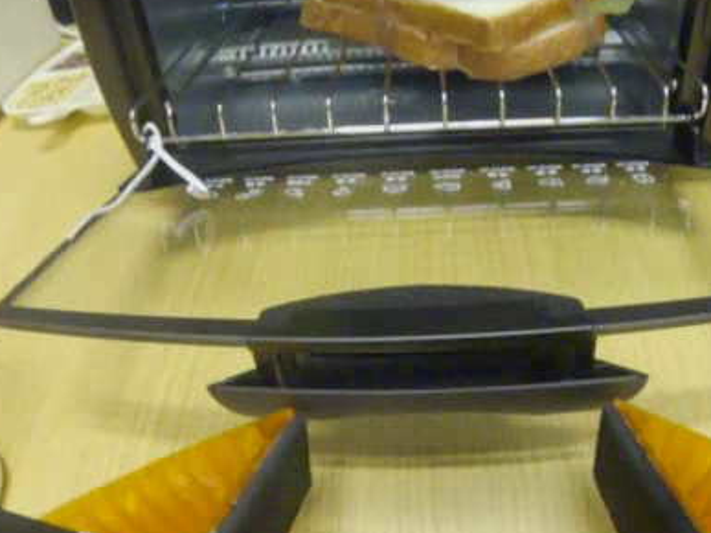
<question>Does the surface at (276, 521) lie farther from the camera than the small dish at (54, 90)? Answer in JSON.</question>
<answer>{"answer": false}</answer>
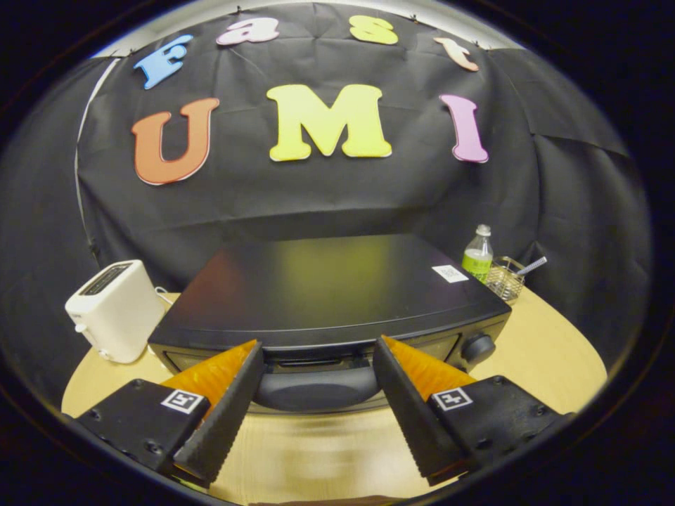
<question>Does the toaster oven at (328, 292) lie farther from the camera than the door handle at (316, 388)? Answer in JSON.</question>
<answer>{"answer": true}</answer>
